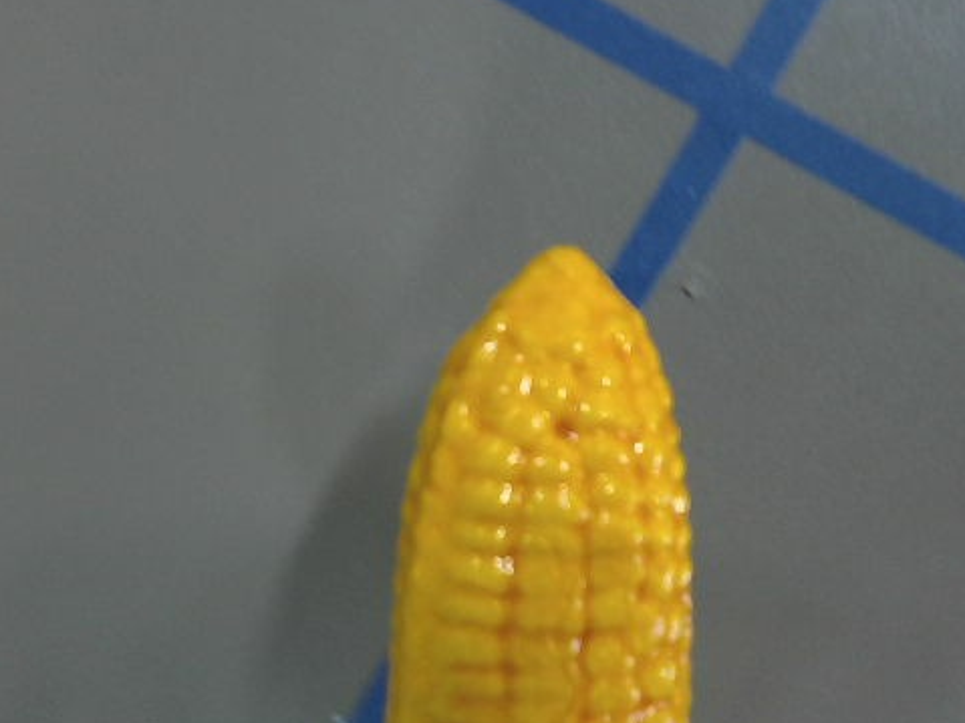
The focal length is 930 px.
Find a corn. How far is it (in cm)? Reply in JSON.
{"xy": [542, 621], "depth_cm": 11.9}
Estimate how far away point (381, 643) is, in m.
0.21
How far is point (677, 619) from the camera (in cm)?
12.4
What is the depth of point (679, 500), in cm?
12.8
